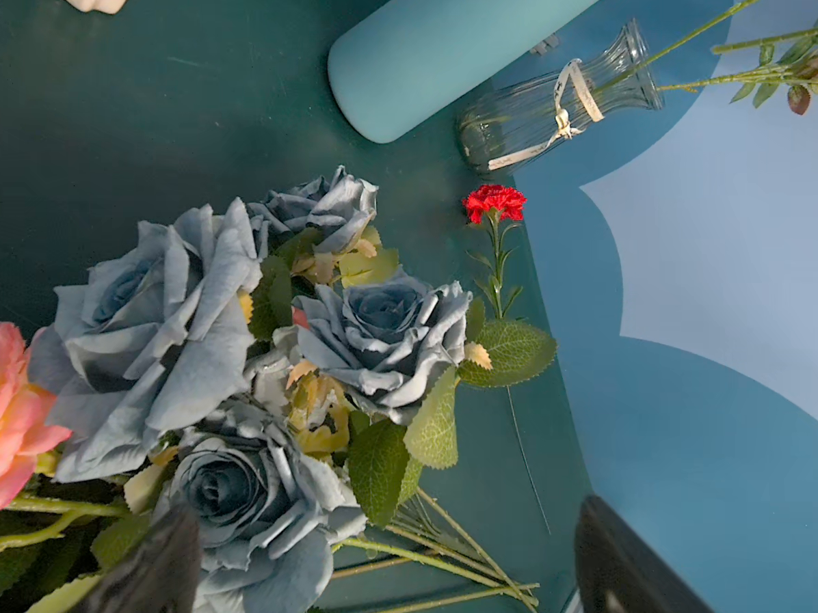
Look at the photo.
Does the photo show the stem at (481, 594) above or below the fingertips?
The stem at (481, 594) appears below the fingertips in the photo.
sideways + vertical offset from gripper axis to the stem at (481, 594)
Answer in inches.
To line the gripper up with the stem at (481, 594) in its own frame, it should move 3.1 inches right and 13.3 inches down.
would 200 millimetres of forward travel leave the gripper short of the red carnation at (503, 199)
Yep.
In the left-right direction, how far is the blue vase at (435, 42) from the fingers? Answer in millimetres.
35 millimetres right or so.
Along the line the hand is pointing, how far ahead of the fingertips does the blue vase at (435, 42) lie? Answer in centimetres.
About 30.2 centimetres.
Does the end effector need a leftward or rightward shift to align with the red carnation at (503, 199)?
Should be right.
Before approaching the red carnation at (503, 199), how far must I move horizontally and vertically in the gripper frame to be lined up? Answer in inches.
The gripper should go 5.0 inches right and 3.8 inches down.
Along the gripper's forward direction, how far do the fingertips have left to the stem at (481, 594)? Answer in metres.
Roughly 0.161 metres.
